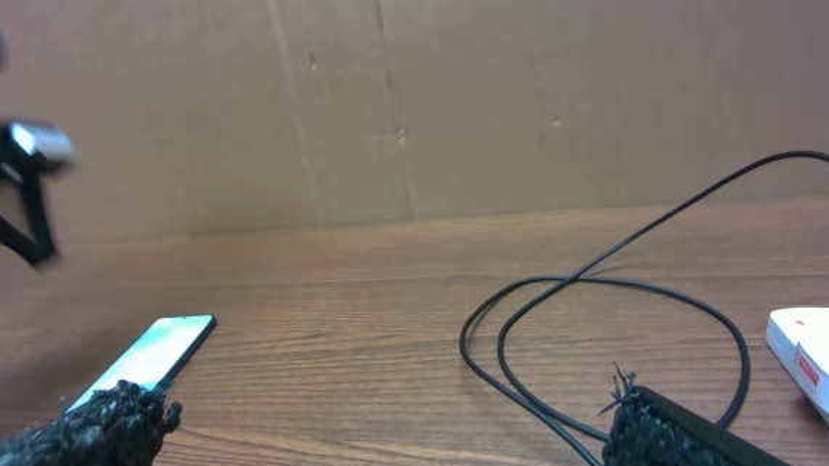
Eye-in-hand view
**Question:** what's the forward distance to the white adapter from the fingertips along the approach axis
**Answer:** I'd say 17.3cm.

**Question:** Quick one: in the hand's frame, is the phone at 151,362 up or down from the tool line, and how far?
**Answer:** You'd move 22.1cm down.

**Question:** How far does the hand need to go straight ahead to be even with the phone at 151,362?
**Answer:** Estimated 28.0cm.

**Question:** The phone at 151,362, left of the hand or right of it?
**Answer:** Going by the photo, left.

